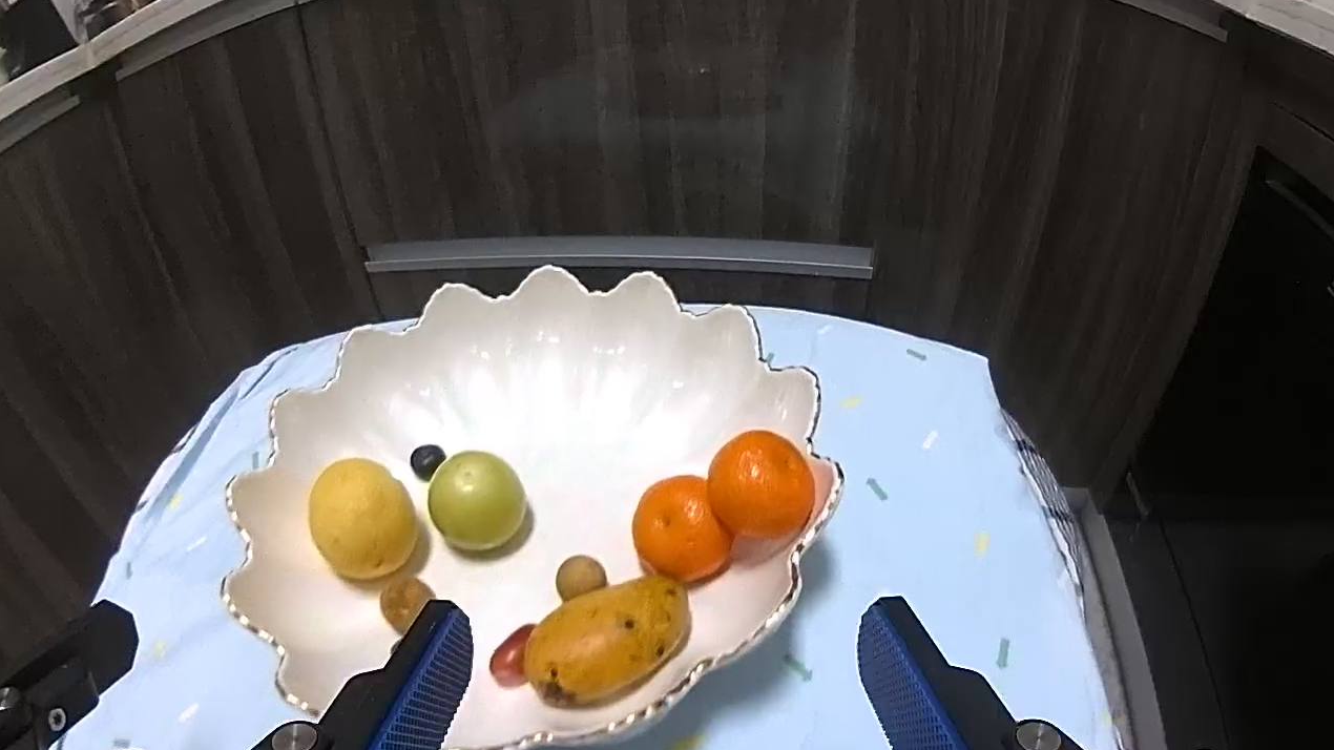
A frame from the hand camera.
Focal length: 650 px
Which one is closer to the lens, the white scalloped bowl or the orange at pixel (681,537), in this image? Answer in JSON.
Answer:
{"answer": "orange"}
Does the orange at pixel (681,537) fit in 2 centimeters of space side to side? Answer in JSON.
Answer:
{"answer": false}
